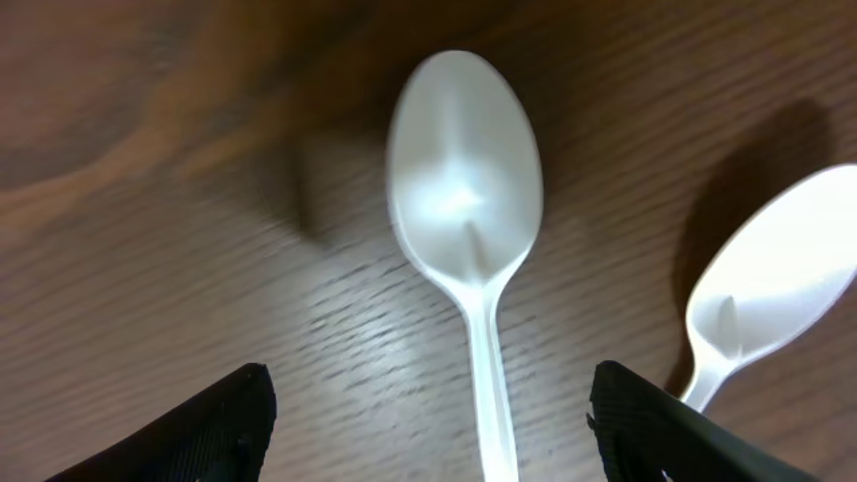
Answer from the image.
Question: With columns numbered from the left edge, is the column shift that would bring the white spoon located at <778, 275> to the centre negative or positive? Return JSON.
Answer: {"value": "negative"}

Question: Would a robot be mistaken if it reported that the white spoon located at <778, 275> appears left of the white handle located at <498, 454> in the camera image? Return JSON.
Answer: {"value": "yes"}

